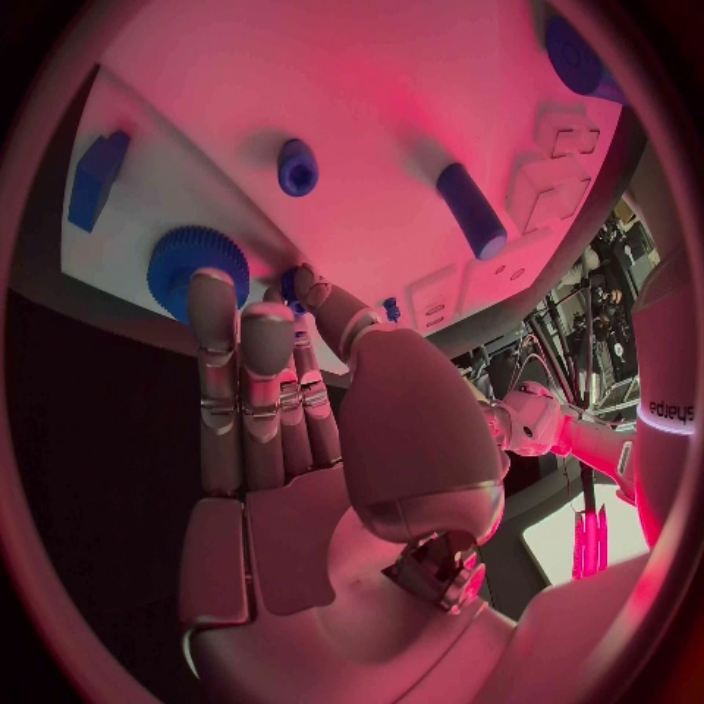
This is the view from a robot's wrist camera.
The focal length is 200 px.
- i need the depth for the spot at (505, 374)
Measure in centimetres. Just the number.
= 122.5
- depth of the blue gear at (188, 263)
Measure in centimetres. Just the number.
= 7.4
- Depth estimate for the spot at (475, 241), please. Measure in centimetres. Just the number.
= 6.5
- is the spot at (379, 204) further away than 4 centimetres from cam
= Yep
